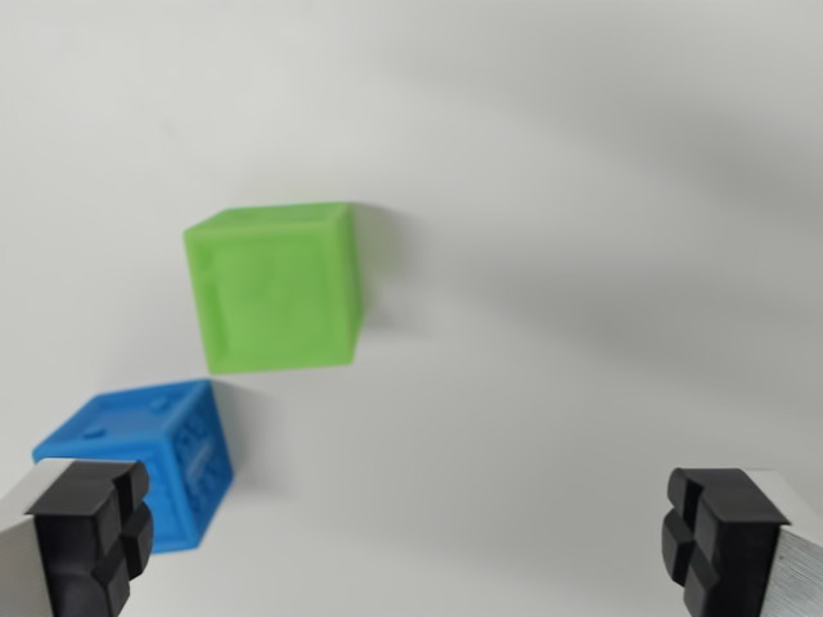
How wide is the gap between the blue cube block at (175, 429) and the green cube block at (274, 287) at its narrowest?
3.2 cm
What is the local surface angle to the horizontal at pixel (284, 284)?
1°
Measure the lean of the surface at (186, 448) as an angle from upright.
1°
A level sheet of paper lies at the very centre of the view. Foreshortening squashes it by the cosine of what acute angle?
16°
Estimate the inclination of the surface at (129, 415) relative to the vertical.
4°
